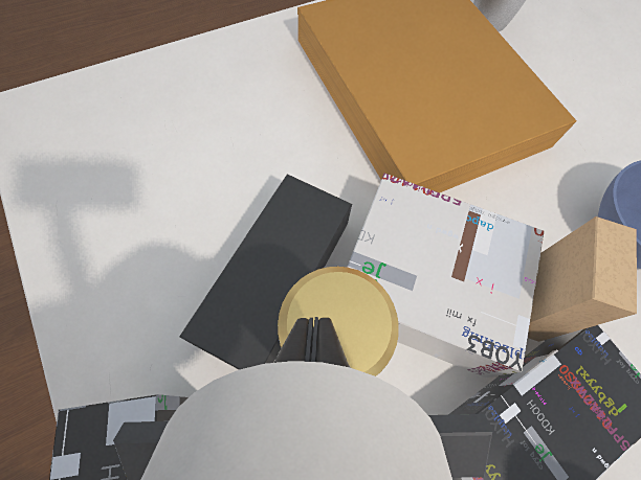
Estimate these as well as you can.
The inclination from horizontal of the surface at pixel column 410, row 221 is 0°.
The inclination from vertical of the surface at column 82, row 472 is 90°.
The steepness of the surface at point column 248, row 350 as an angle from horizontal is 0°.
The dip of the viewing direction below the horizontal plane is 67°.
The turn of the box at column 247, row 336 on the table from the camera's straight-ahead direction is 22°.
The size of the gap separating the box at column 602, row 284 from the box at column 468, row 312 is 0.7 cm.
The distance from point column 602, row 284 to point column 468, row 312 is 7.6 cm.
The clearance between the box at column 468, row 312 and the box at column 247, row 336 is 1.5 cm.
